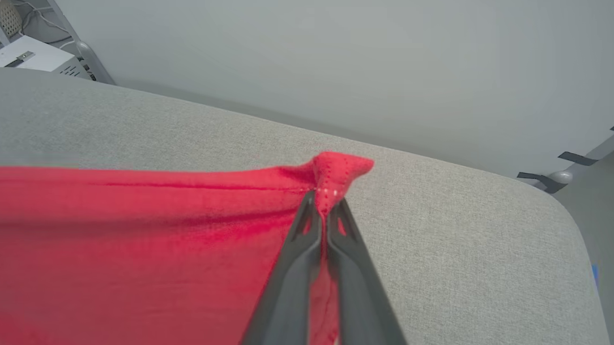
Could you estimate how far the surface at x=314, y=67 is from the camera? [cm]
54 centimeters
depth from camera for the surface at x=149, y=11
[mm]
558 millimeters
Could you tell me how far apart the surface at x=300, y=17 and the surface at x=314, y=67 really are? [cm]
10 centimeters
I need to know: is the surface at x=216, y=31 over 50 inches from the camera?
no
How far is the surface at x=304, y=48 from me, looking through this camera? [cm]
51 centimeters
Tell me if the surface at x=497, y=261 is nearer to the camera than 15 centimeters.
no
